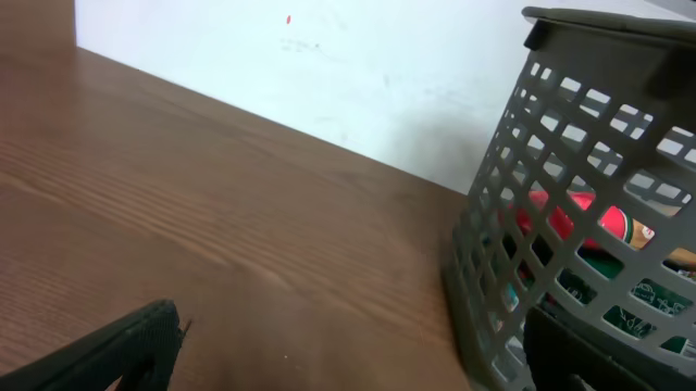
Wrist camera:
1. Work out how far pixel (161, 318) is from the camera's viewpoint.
89 millimeters
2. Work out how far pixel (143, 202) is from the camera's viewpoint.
351 millimeters
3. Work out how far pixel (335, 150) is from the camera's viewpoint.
612 millimeters
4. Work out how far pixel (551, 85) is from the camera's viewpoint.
265 millimeters
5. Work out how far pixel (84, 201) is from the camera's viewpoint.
327 millimeters
